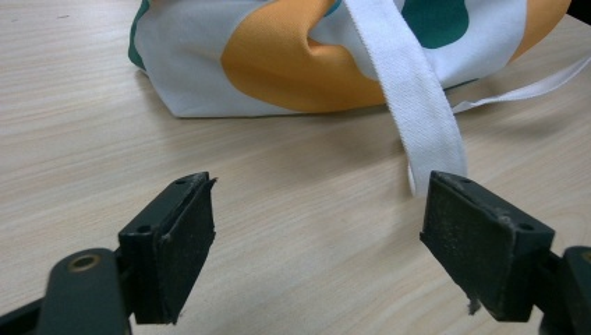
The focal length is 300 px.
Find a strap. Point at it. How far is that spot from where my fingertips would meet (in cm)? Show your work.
Where the fingertips would meet: at (321, 187), depth ~ 11.4 cm
Strap: at (417, 102), depth ~ 12.1 cm
Ahead = object depth - fingertip depth = 12.1 - 11.4 = 0.7 cm
Right of the fingertips ~ 3.9 cm
Down from the fingertips ~ -3.4 cm
Total distance = sqrt(ahead**2 + right**2 + down**2) = sqrt(0.7**2 + 3.9**2 + (-3.4)**2) = 5.2 cm
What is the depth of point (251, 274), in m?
0.14
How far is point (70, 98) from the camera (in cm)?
19.8
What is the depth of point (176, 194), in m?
0.08
